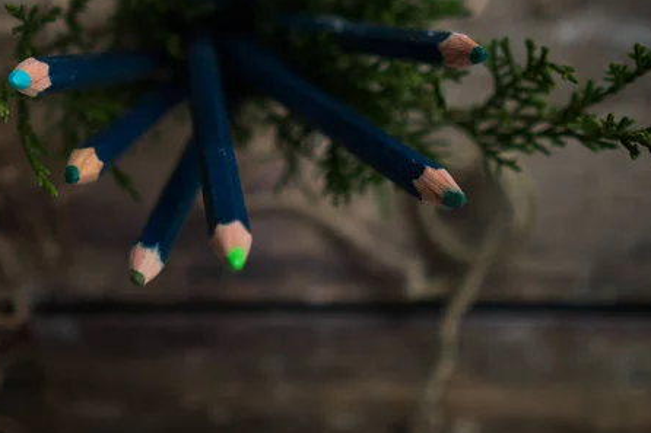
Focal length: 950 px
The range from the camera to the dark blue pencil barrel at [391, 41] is 20.3 cm.
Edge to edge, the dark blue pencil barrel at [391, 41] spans 0.6 cm.
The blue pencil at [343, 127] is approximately 0.7 cm in width.
